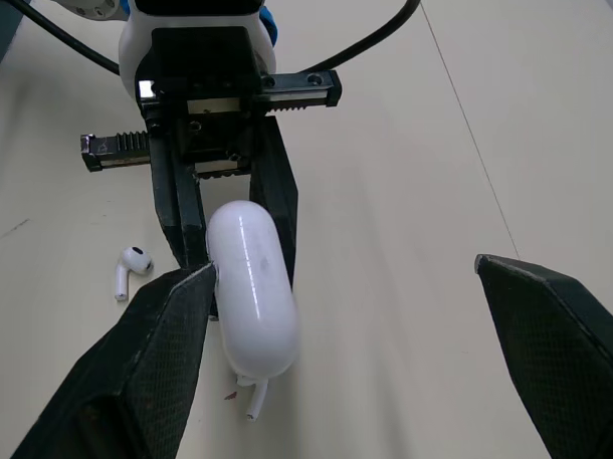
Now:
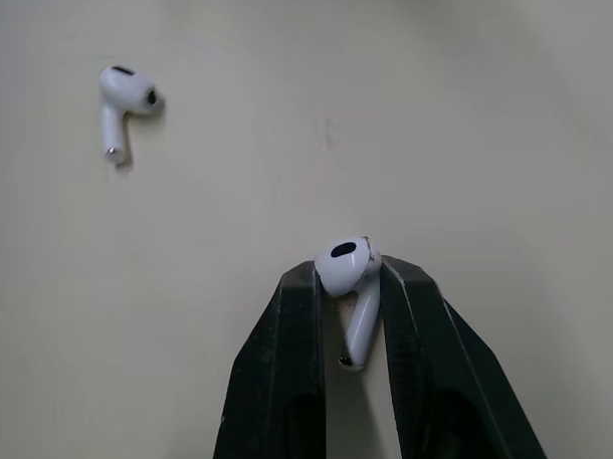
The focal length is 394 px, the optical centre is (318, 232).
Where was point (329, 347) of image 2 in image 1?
on the gripper
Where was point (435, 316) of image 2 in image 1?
on the gripper
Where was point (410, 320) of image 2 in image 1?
on the gripper
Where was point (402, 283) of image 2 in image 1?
on the gripper
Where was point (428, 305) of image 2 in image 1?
on the gripper
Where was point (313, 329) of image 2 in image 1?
on the gripper
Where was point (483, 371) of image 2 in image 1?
on the gripper
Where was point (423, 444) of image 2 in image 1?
on the gripper
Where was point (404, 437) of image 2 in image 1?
on the gripper
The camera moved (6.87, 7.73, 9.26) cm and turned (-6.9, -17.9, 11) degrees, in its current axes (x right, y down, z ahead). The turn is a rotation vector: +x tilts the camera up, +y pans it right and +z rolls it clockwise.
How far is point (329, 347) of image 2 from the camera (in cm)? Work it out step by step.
Match in image 1: it moves with the camera, so can't triangulate
Depth by eye ~ 9.2 cm
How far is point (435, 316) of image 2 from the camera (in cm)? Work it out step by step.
Match in image 1: it moves with the camera, so can't triangulate
Depth by eye ~ 7.0 cm
